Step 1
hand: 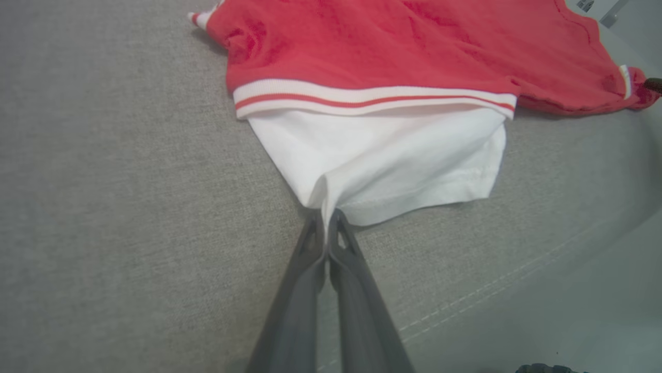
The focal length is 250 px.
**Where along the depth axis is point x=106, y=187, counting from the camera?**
9.9 centimetres

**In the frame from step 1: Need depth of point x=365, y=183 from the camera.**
11.2 centimetres

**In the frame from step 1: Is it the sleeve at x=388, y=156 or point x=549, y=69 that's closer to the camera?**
The sleeve at x=388, y=156

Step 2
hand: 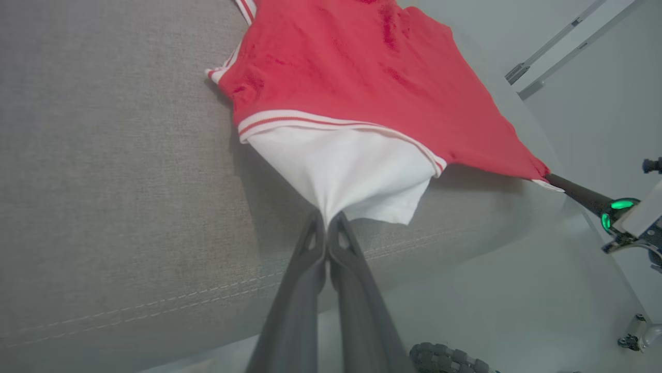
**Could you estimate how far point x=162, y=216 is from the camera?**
15.0 centimetres

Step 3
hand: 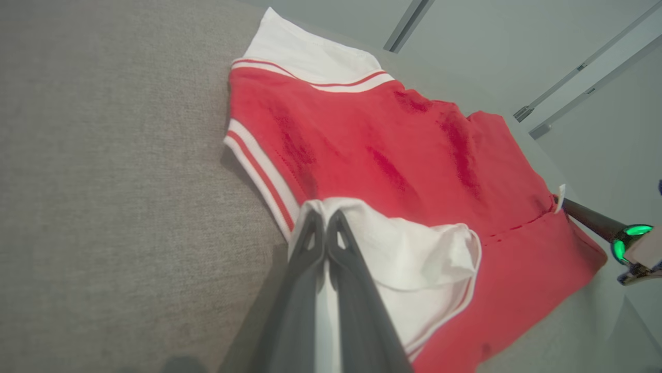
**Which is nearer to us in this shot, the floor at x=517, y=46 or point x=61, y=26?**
Point x=61, y=26

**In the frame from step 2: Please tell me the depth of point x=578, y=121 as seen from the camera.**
104.4 centimetres

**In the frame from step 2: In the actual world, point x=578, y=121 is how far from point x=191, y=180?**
148.3 centimetres

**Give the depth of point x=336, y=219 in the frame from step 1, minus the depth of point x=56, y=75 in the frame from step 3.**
-2.2 centimetres

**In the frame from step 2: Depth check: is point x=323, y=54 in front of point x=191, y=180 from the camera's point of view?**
No

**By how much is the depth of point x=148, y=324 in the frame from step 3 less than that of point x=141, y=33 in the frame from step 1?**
4.1 centimetres

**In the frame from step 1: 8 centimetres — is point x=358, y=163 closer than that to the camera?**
No

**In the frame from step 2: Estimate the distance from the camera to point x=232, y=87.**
18.3 centimetres

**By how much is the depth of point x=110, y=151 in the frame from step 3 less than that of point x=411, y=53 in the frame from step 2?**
21.7 centimetres

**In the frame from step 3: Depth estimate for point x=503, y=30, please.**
74.7 centimetres

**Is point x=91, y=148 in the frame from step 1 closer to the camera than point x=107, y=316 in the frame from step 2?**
Yes

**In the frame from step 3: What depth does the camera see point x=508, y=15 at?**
70.6 centimetres

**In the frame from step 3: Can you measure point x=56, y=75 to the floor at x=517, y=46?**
112.3 centimetres

